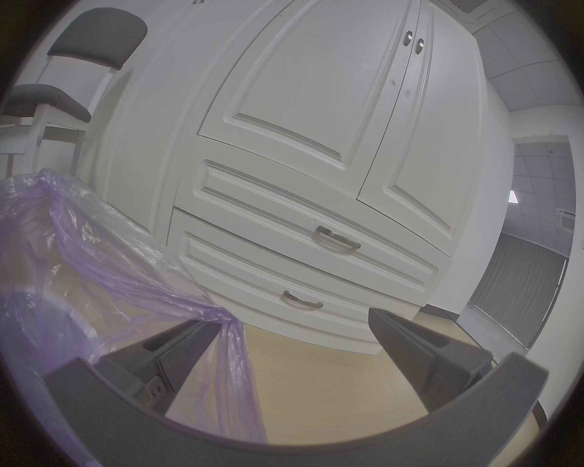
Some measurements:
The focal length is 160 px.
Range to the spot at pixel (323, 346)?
That's 45.2 centimetres.
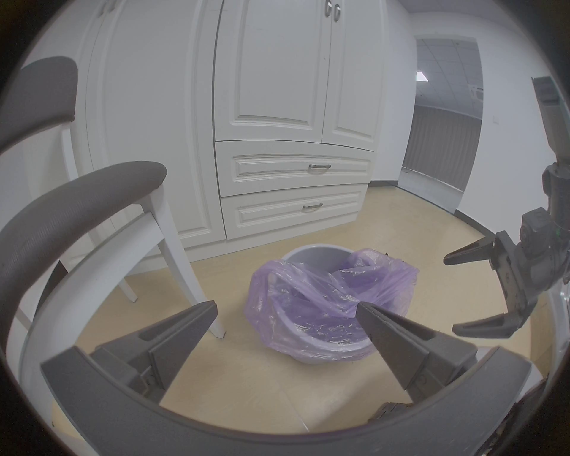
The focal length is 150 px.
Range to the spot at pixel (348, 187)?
That's 74.9 centimetres.
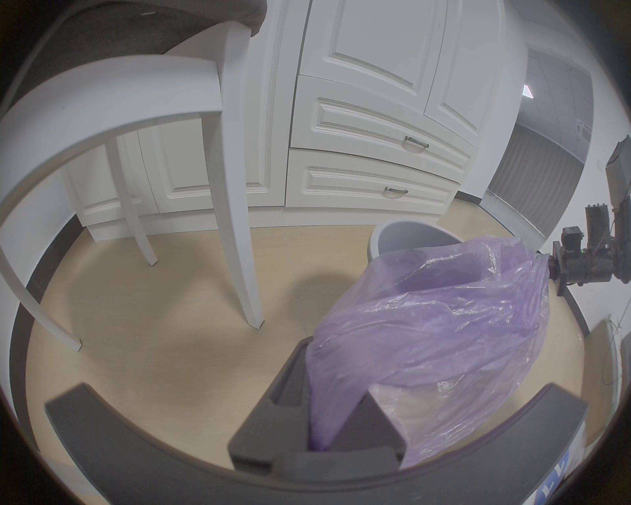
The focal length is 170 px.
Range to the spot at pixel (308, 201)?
That's 53.0 centimetres.
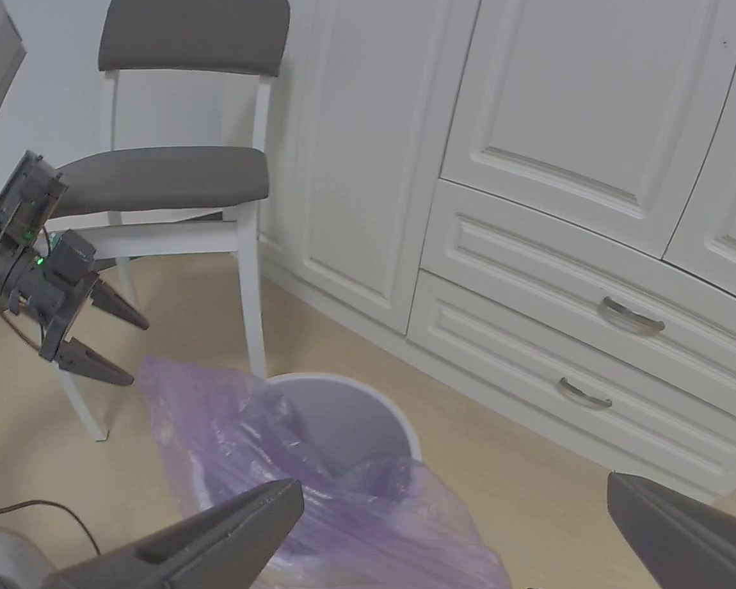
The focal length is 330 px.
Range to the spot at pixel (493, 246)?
That's 54.5 centimetres.
